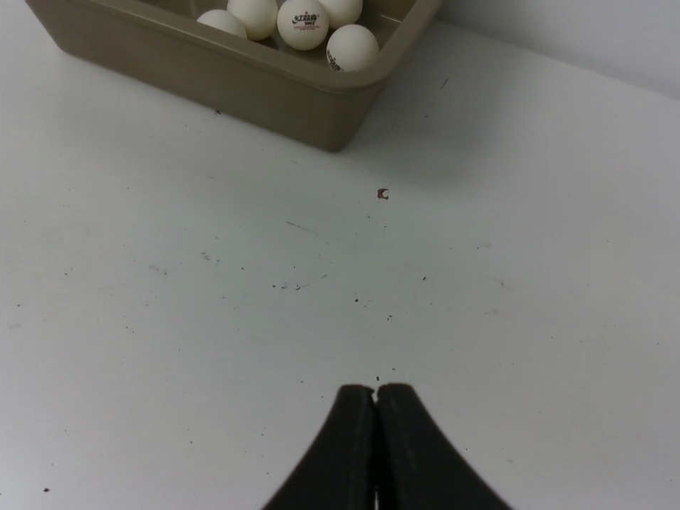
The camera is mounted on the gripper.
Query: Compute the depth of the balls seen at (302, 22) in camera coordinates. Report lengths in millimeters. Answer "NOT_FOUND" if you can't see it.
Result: 485 millimeters
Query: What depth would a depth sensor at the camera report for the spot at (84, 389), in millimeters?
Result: 348 millimeters
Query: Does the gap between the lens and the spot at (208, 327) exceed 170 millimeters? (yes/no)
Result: Yes
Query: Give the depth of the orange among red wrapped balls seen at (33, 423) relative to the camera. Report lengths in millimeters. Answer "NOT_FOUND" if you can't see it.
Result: NOT_FOUND
